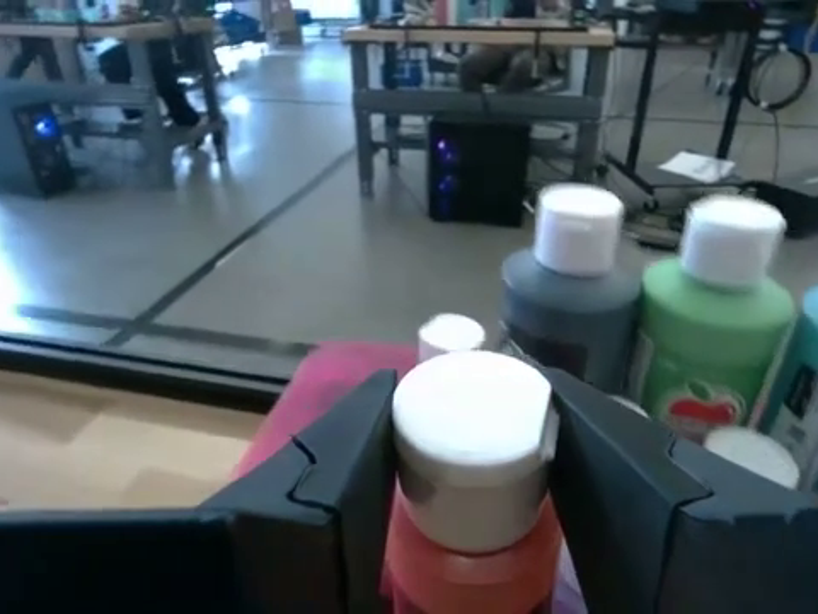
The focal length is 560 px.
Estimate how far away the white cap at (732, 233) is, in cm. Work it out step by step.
True span ≈ 3.1 cm
Endpoints: (720, 285), (742, 197)
Apparent span = √((742 − 720)² + (285 − 197)²) = 91 px
Distance = focal length × true span / apparent span = 560 × 3.1 / 91 = 19.1 cm
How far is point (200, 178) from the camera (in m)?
3.320
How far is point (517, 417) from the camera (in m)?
0.087
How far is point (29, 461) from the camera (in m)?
0.302
